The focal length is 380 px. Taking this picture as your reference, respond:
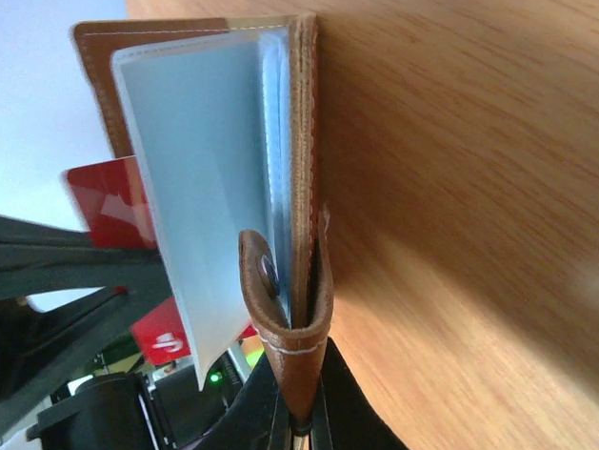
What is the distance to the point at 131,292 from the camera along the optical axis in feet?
0.403

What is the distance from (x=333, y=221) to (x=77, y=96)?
0.409 meters

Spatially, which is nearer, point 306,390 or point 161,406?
point 306,390

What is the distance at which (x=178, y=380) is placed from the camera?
1.118ft

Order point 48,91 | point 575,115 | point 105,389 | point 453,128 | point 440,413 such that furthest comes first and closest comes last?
1. point 48,91
2. point 105,389
3. point 440,413
4. point 453,128
5. point 575,115

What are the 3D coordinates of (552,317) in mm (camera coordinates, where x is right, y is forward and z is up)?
(51, 74, -19)

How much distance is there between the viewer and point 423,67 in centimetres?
8.4

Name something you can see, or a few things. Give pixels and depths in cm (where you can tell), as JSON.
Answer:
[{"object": "red card", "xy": [109, 208], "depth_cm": 11.5}, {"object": "sleeves", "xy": [196, 168]}]

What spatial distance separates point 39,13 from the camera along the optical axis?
348mm

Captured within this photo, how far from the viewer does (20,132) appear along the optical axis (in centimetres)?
40.8

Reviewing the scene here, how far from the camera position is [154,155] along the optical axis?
9.7cm

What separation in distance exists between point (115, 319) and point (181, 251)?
0.038m

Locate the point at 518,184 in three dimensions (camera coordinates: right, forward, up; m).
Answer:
(0.043, 0.073, 0.008)

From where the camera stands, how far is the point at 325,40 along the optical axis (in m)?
0.110

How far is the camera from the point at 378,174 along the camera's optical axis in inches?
4.21

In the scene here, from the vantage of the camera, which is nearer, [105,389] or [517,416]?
[517,416]

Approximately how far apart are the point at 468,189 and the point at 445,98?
20 mm

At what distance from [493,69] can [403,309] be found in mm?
71
